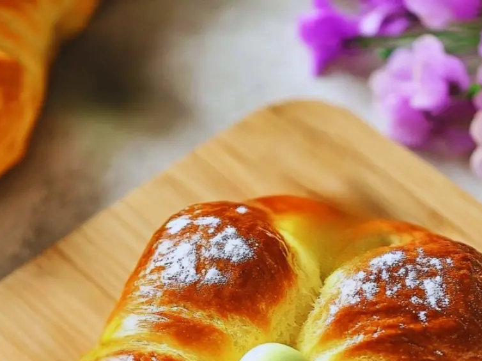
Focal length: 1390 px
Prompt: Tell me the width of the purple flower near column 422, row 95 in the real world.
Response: The purple flower near column 422, row 95 is approximately 4.8cm in width.

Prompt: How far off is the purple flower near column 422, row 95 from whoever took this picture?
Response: Relative to the camera, the purple flower near column 422, row 95 sits at a depth of 71.4cm.

